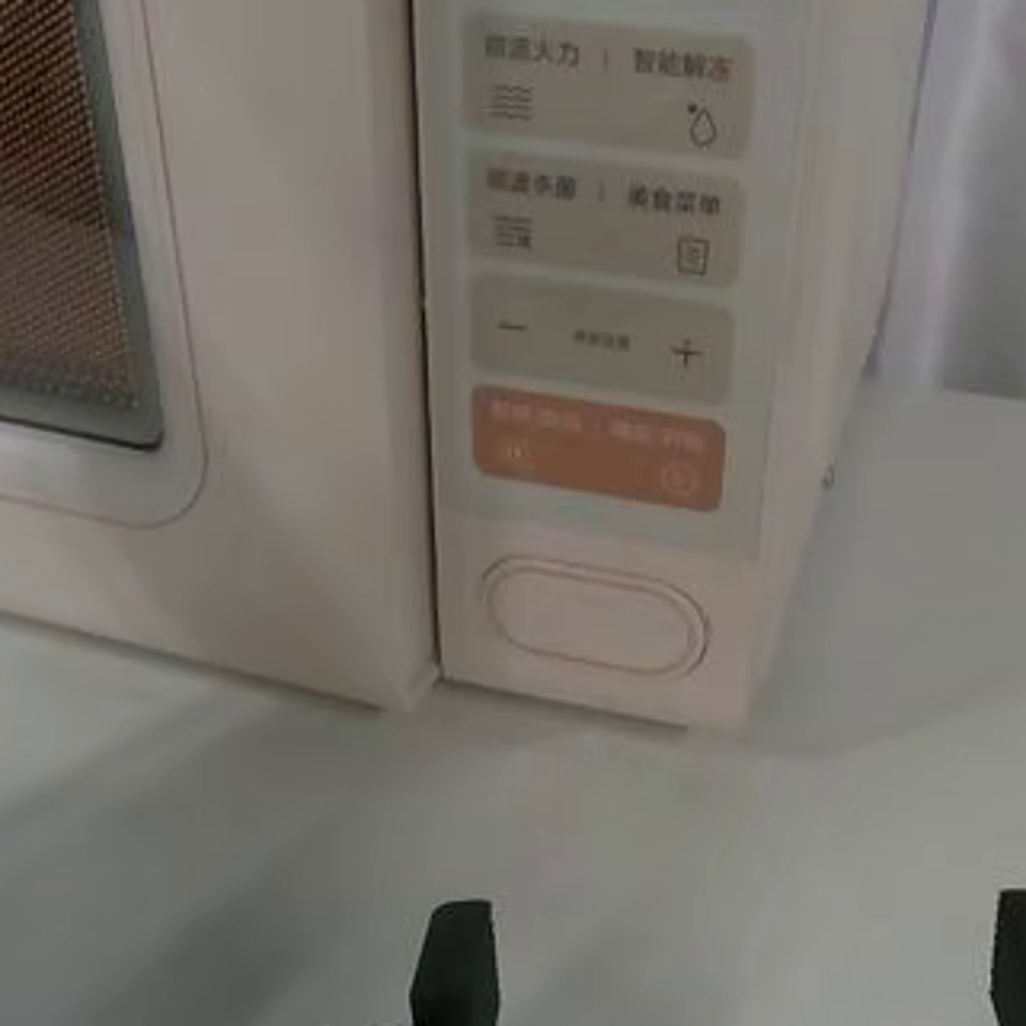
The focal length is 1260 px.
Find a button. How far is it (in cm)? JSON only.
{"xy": [596, 618], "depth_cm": 30.6}
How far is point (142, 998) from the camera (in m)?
0.255
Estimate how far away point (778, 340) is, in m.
0.261
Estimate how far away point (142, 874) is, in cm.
28.2
